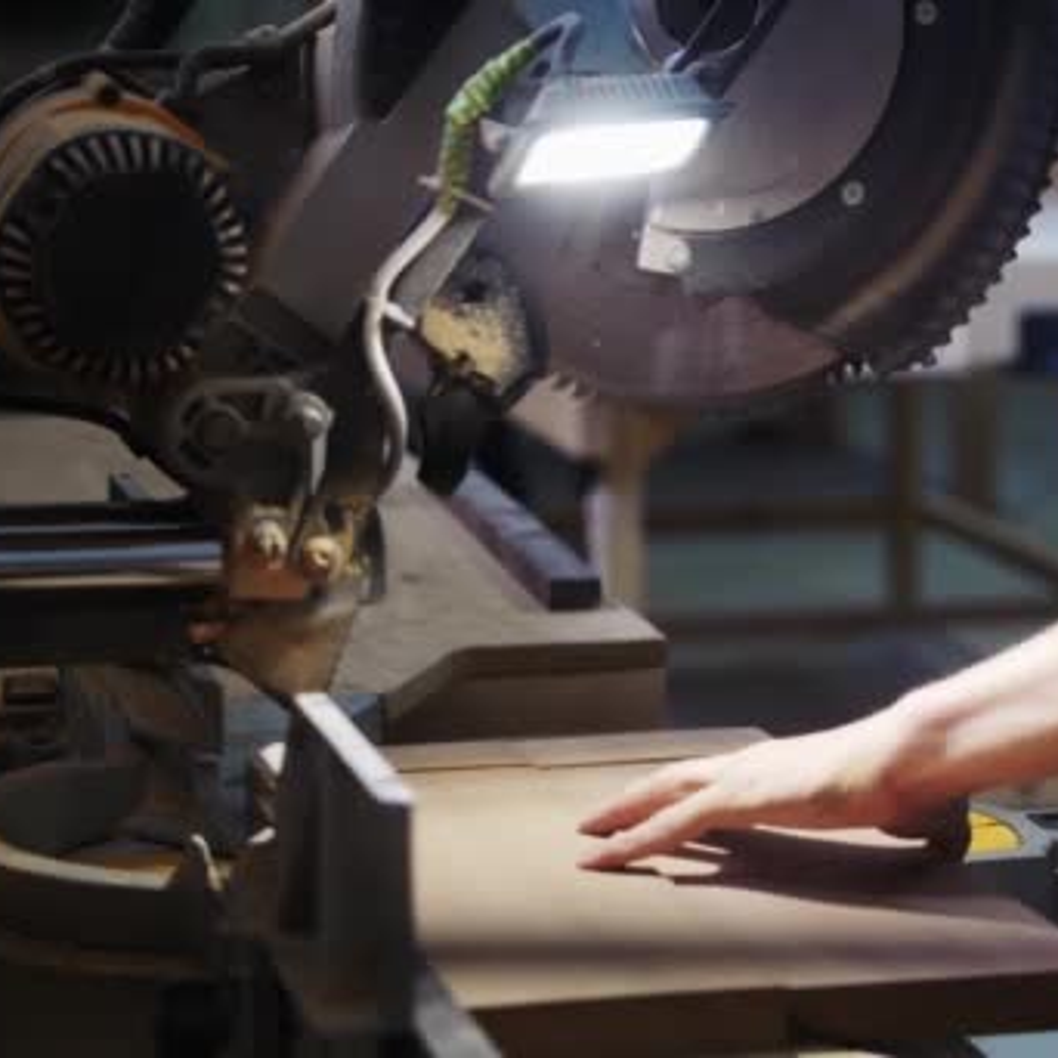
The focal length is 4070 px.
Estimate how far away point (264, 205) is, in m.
2.42
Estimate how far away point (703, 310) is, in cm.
258.0
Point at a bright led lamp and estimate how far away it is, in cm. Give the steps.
Pixel: (607, 131)
Opposite edges: (505, 153), (725, 106)
Apparent span = sqrt((725 - 505)^2 + (153 - 106)^2) = 225 px
Actual span: about 13.0 cm
Depth = focal length * actual span / apparent span = 4070 * 13.0 / 225 = 235.2 cm
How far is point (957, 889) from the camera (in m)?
2.39
